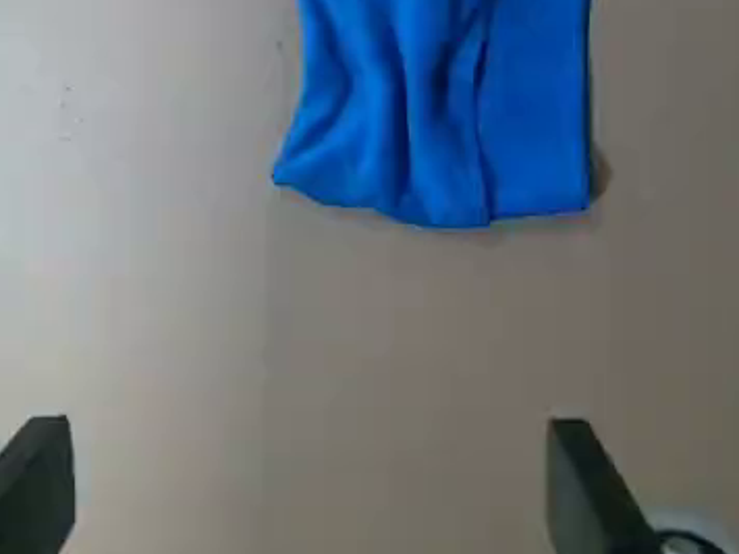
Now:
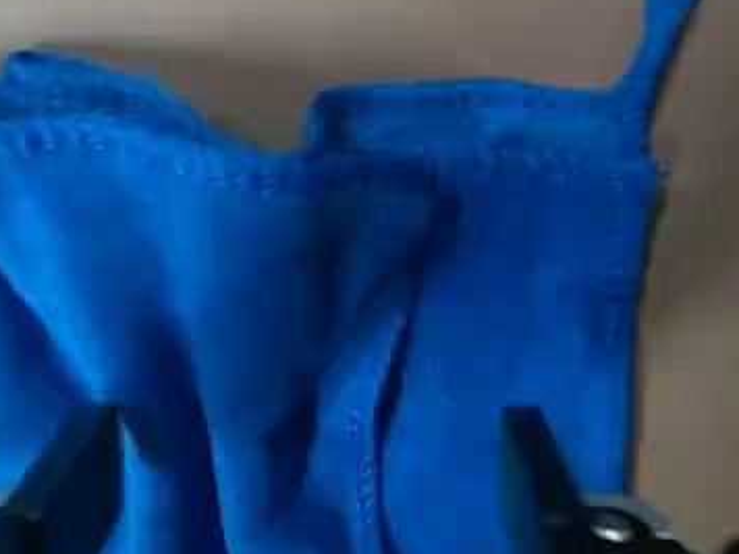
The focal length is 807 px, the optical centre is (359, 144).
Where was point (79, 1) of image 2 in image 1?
out of view
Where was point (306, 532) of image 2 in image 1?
[444, 132]
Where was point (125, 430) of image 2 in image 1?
[372, 77]
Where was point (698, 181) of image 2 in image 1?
out of view
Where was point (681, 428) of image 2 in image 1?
[611, 93]
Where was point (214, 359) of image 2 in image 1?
[412, 38]
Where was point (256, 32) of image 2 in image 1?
out of view
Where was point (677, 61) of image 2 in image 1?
out of view
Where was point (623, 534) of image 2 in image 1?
on the gripper
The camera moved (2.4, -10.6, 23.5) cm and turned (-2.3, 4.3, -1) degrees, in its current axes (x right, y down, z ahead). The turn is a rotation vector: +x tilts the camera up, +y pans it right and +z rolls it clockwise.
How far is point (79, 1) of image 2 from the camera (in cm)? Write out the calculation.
Same point in image 1: out of view, so can't triangulate
Depth ≈ 15.4 cm
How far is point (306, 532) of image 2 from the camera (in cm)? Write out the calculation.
Same point in image 1: (444, 132)
Lens distortion: small
Without the rotation = (444, 132) rotated by (2.3, -4.3, 1) degrees = (384, 101)
Shift in y = 101 − 532 = -431 px
Pixels from centre = 101 − 144 = -43 px
Depth = (focal length × move down − pixels from centre × move ahead) ÷ shift = (807 × (-10.6) − (-43) × 23.5) ÷ (-431) = (-8554.2 − (-1010.5)) ÷ (-431) = -7543.7 ÷ (-431) = 17.5 cm
